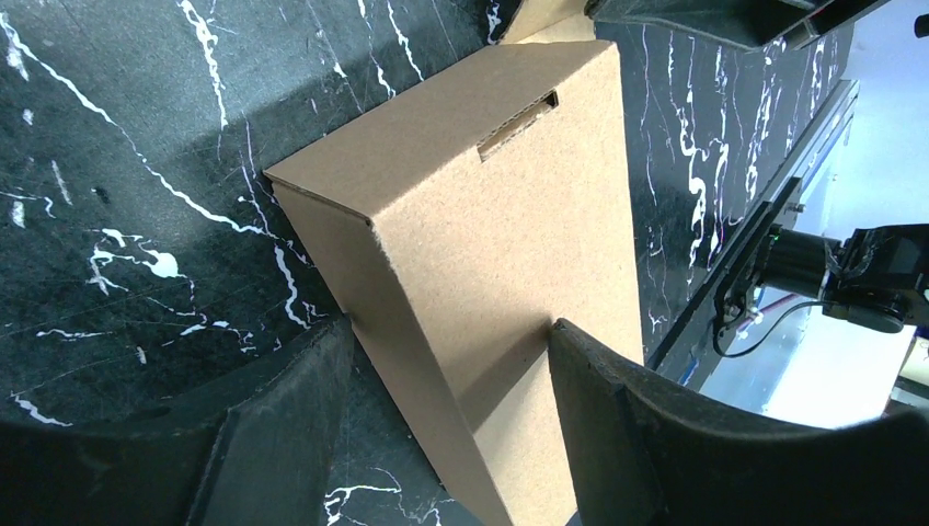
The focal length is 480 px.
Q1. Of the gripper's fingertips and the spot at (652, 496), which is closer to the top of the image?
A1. the gripper's fingertips

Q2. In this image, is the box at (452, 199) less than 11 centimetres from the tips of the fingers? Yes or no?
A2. yes

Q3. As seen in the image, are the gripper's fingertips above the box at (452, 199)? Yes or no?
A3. no

